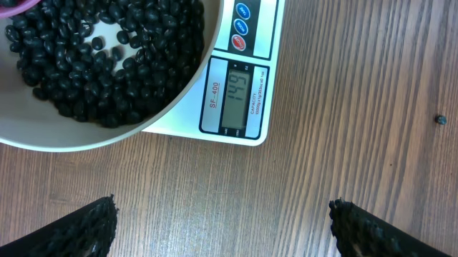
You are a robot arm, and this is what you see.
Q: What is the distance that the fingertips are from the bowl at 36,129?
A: 0.125 m
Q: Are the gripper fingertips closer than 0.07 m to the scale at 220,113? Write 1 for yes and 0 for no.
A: 0
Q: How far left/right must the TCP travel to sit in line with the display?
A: 0.004 m right
